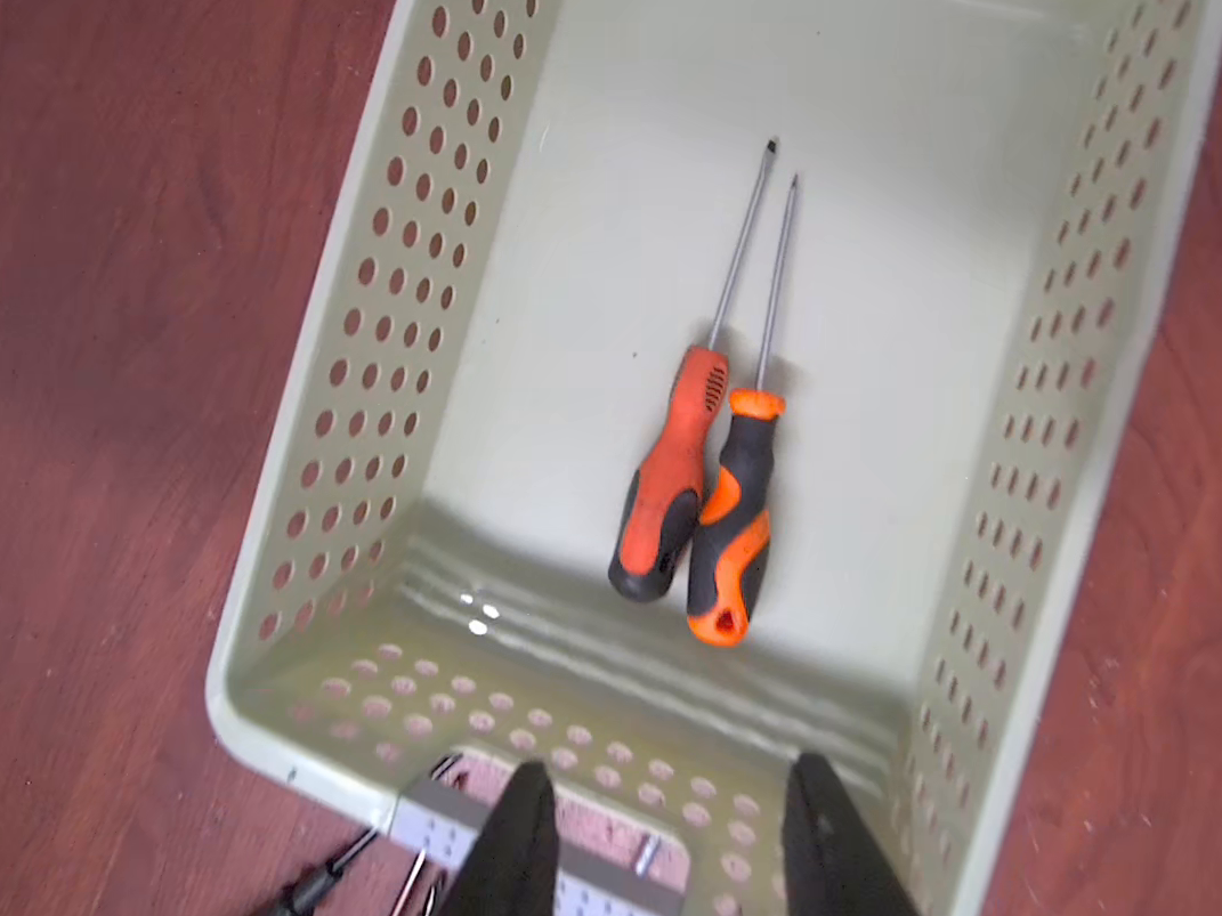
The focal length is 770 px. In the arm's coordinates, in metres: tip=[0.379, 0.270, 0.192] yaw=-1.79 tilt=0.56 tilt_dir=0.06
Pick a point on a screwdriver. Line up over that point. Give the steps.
Screwdriver: at (664, 495)
Where the gripper would land: (750, 562)
Error right in the picture ≈ -0.029 m
Error up in the picture ≈ 0.020 m
Picture right, in the arm's axes = (cos(yaw), sin(yaw)) = (cos(-1.79), sin(-1.79)) = (-0.217, -0.976)
Picture up, in the arm's axes = (-sin(yaw), cos(yaw)) = (0.976, -0.217)
Move = error right · picture right + error up · picture up = -0.029 · (-0.217, -0.976) + 0.020 · (0.976, -0.217) = (0.026, 0.024) m
Target = tip + move = (0.379, 0.270) + (0.026, 0.024) = (0.405, 0.294) m
Length of the move = √(0.026² + 0.024²) = 0.035 m
Lined up before the move (within 0.02 m)? 0.035 ≥ 0.02, so no
